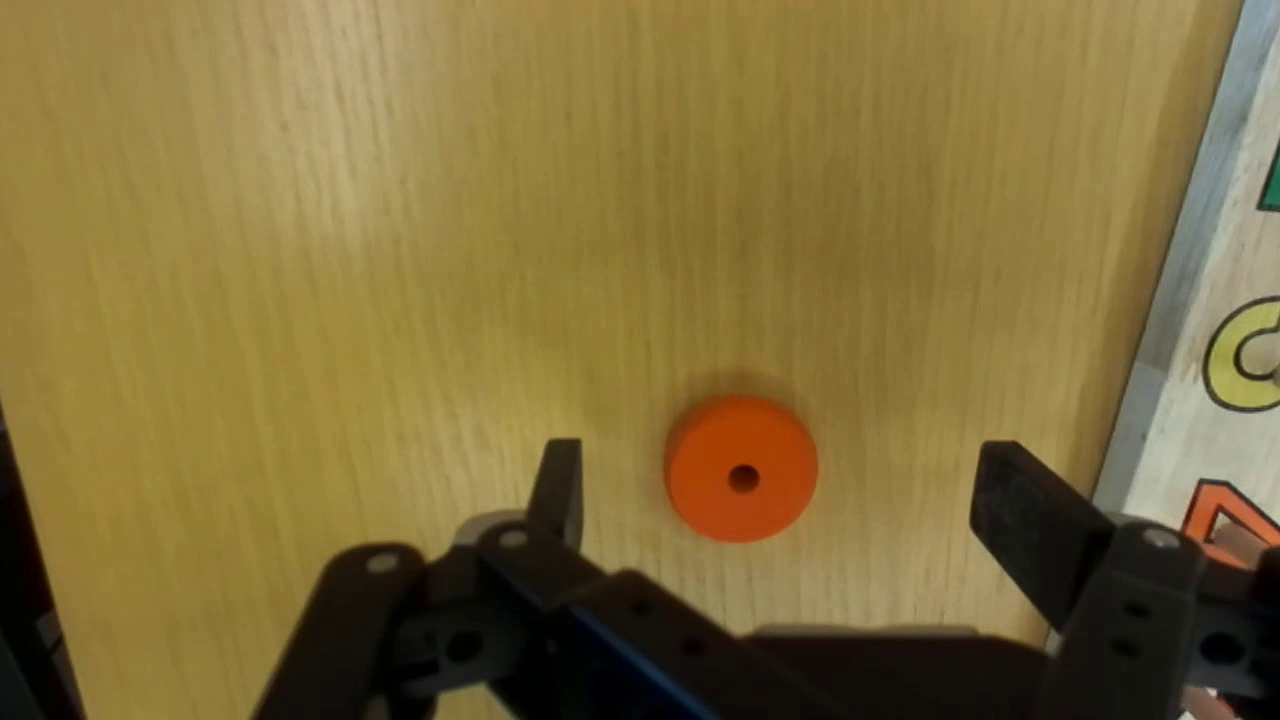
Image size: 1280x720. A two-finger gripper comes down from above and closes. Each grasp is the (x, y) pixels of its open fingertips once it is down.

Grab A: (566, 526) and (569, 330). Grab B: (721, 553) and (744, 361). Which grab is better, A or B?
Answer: B

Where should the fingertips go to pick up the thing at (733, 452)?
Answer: [[624, 496], [853, 425]]

